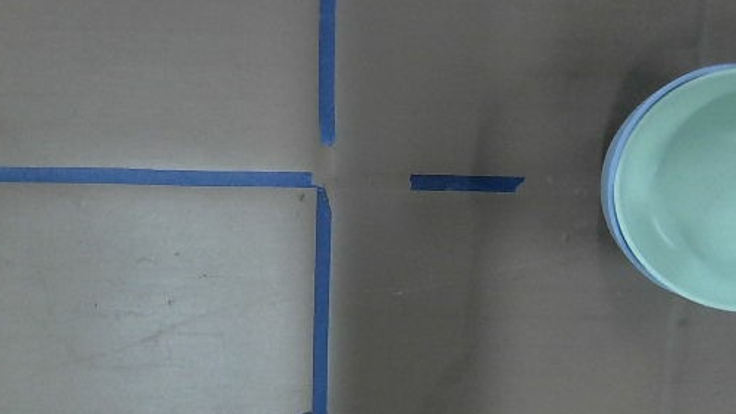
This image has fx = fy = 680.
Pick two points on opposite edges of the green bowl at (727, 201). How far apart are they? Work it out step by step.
Physical size ≈ 13.7 cm
Edges: (704, 68), (704, 306)
Size in pixels = 306 - 68 = 238 px
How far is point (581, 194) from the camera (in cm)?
44.8
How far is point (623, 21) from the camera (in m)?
0.429
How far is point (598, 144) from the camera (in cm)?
44.3
